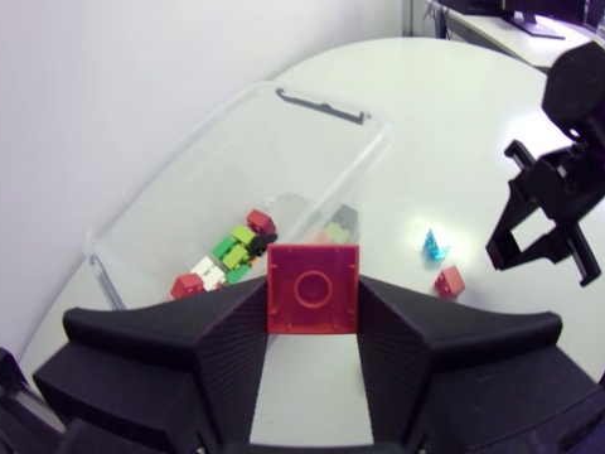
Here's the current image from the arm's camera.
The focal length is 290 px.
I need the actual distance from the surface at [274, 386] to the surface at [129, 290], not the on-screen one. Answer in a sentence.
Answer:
It comes to 188 mm.
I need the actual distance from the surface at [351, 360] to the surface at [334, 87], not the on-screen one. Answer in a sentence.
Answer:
It comes to 557 mm.
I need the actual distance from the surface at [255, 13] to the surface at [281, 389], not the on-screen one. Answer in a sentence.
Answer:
It comes to 725 mm.
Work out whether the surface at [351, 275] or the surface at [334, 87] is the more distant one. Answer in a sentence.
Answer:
My answer is the surface at [334, 87].
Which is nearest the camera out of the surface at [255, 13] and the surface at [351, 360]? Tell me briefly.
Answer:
The surface at [351, 360], it seems.
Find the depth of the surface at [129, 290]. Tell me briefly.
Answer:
Somewhere near 235 mm.
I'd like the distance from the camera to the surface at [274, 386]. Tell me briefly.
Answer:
Maybe 292 mm.
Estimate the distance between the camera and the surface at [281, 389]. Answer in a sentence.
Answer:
The camera is 289 mm from the surface at [281, 389].
